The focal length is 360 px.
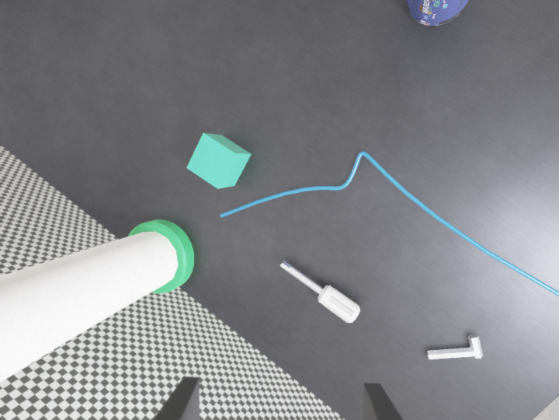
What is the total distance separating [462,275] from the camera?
35.5 centimetres

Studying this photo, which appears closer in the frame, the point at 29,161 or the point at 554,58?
the point at 554,58

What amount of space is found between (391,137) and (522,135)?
111 millimetres

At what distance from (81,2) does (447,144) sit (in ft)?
1.50

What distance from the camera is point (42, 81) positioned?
1.577 ft

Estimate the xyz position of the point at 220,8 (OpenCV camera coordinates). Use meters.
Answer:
(-0.063, -0.218, 0.392)

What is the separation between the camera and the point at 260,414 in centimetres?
78.4

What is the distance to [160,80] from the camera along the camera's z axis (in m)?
0.43

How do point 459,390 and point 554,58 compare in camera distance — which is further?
point 459,390

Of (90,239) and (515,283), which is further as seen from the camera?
(90,239)

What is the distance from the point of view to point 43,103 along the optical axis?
486 mm

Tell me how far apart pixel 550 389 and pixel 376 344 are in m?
0.16

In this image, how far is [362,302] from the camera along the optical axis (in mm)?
389

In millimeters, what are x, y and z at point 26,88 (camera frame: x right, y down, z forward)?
(-343, -164, 491)

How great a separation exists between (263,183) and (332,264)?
11.7 cm

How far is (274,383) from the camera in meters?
0.89

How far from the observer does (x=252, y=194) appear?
41.1 centimetres
